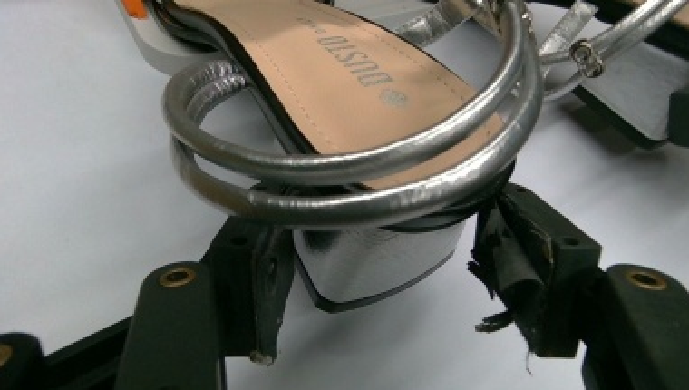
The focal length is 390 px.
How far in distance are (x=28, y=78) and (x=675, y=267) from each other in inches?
11.41

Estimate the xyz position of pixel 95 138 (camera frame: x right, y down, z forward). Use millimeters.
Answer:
(-95, -22, 152)

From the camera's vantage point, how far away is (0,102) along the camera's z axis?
152 mm

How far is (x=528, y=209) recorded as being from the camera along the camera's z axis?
0.278ft

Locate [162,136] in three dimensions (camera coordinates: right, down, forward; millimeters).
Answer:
(-73, -23, 158)

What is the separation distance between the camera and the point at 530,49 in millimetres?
87

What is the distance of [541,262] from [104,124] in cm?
16.1

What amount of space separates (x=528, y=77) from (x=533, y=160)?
122 mm

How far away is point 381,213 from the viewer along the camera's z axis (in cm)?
6.8

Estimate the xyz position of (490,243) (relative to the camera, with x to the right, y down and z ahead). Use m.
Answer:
(0.034, 0.011, 0.091)

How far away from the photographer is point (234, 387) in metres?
0.118

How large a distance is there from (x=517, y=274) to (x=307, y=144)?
0.051 meters

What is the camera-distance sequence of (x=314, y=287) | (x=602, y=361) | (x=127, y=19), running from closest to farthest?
(x=602, y=361) < (x=314, y=287) < (x=127, y=19)

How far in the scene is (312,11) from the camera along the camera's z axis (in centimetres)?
13.3

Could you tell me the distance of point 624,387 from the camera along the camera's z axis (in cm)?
6.2

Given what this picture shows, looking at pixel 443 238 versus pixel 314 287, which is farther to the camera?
pixel 314 287

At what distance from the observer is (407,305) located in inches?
5.57

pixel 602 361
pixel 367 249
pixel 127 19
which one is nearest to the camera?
pixel 602 361

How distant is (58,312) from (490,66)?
0.227 metres

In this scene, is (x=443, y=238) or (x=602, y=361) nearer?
(x=602, y=361)

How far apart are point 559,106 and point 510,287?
17.8 centimetres

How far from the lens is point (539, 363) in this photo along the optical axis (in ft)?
0.458

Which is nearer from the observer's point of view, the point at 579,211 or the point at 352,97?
the point at 352,97
